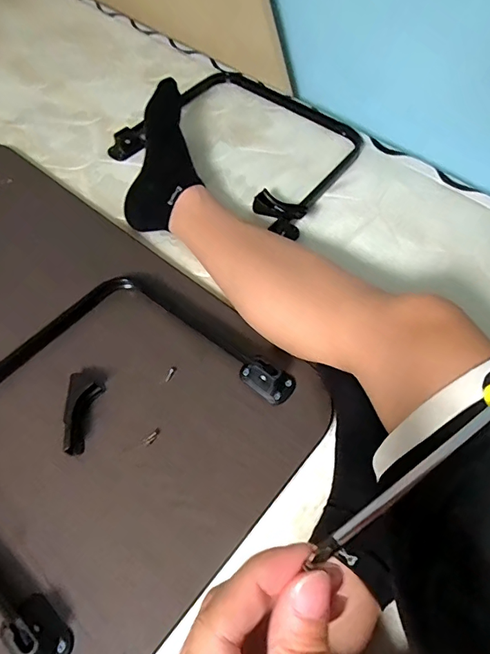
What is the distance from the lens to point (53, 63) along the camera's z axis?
2.680ft

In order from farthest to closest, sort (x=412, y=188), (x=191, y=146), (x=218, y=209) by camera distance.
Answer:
1. (x=191, y=146)
2. (x=412, y=188)
3. (x=218, y=209)

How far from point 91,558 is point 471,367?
1.188 ft

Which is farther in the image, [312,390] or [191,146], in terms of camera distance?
[191,146]

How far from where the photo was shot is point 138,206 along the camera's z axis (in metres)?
0.626

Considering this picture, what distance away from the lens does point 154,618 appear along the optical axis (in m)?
0.369

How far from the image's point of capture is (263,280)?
0.476 meters

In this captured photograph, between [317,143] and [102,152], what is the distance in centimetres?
34.0

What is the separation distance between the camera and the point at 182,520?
1.342 feet

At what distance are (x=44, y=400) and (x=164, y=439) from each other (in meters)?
0.131

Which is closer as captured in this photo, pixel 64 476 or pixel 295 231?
pixel 64 476

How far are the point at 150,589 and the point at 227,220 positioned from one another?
39.9 cm

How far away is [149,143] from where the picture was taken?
625mm

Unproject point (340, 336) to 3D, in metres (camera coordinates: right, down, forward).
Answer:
(0.091, 0.010, 0.420)

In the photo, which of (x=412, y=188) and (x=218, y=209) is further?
(x=412, y=188)

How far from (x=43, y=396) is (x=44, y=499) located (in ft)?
0.334

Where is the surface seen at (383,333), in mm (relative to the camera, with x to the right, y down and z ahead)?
(122, 5, 390)

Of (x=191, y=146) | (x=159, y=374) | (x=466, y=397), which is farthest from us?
(x=191, y=146)

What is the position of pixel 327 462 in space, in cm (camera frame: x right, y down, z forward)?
(8.3, 13.7, 44.6)

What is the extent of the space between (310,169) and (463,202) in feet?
0.711

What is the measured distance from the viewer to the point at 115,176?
0.676 meters

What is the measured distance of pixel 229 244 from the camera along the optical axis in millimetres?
523

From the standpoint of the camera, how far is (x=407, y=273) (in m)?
0.555
